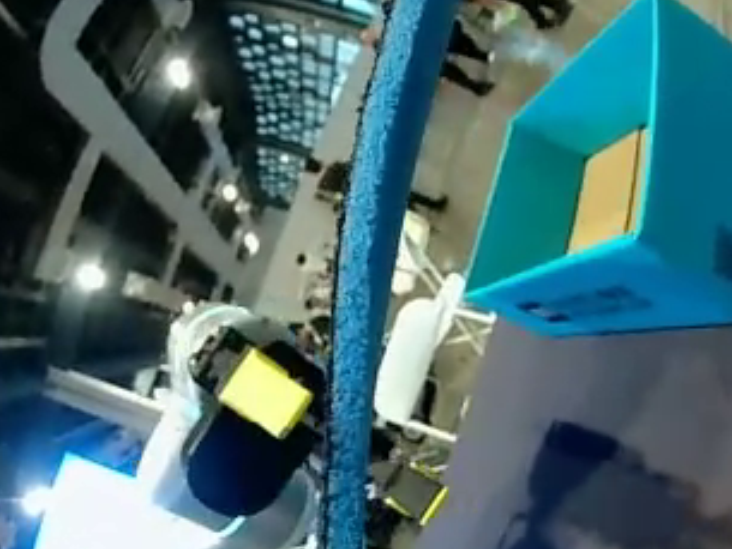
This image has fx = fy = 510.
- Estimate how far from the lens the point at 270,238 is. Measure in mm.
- 7231 millimetres
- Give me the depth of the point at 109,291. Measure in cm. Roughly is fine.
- 628 centimetres
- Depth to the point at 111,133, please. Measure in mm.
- 5754 millimetres
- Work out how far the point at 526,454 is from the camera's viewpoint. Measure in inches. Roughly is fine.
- 24 inches
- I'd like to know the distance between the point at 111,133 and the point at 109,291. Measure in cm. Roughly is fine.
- 215 centimetres
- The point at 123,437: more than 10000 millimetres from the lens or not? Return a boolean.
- false
